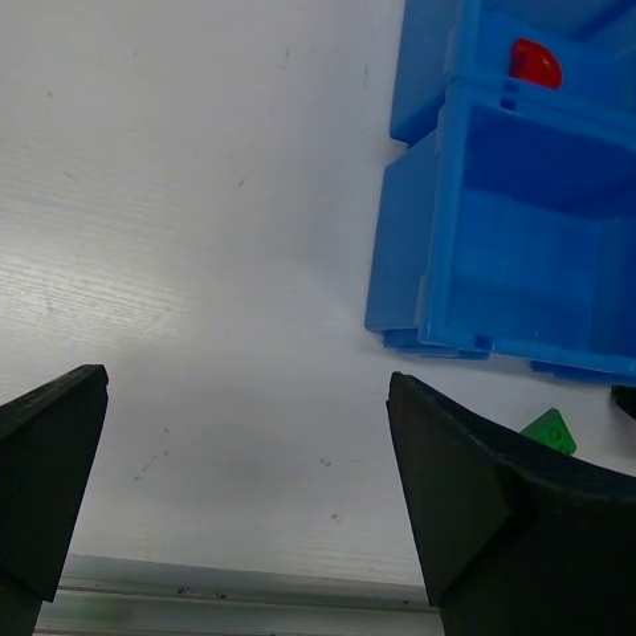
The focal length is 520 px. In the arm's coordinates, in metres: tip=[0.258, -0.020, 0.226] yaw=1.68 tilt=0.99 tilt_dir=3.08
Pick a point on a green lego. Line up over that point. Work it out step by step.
Green lego: at (549, 429)
Spot straight below the gripper: (177, 372)
Gap right in the image ≈ 0.293 m
Gap up in the image ≈ -0.043 m
Image right, in the arm's axes = (cos(yaw), sin(yaw)) = (cos(1.68), sin(1.68)) = (-0.109, 0.994)
Image up, in the arm's axes = (-sin(yaw), cos(yaw)) = (-0.994, -0.109)
Move = gap right · image right + gap up · image up = 0.293 · (-0.109, 0.994) + (-0.043) · (-0.994, -0.109) = (0.011, 0.296) m
Goal = tip + move = (0.258, -0.020) + (0.011, 0.296) = (0.269, 0.276) m
Length of the move = √(0.011² + 0.296²) = 0.296 m
Already lined up (within 0.02 m)? 0.296 ≥ 0.02, so no
